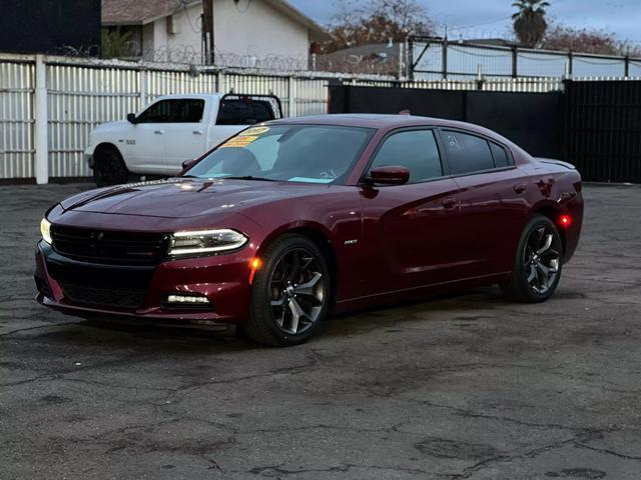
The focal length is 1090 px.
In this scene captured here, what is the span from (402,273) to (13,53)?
15314 mm

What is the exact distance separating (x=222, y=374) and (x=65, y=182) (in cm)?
1679

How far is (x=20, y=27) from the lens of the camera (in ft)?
70.6

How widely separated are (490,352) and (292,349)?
4.20 feet

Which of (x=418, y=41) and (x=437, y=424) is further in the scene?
(x=418, y=41)

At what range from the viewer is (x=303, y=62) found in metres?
42.7

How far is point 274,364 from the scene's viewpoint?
21.5 ft

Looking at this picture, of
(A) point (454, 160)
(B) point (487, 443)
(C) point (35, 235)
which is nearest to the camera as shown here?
(B) point (487, 443)

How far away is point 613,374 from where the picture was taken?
6.48 metres

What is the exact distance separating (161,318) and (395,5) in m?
63.0

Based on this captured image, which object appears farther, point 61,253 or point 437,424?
point 61,253

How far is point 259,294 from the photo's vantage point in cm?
672

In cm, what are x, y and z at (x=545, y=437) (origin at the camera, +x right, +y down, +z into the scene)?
(106, 93, 514)

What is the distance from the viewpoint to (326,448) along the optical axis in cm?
489

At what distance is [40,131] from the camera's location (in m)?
21.4

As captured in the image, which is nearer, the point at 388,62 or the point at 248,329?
the point at 248,329

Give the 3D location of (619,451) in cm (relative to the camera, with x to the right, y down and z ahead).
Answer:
(136, 96, 495)

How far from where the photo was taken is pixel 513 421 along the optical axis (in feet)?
17.7

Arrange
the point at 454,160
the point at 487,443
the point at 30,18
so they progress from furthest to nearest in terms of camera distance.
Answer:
the point at 30,18
the point at 454,160
the point at 487,443

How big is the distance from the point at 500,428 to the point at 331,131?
11.1 feet

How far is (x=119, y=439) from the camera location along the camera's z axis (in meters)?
4.98

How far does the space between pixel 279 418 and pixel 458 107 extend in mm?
19553

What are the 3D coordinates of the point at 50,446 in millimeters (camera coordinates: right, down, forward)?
(-1202, 921, 4848)
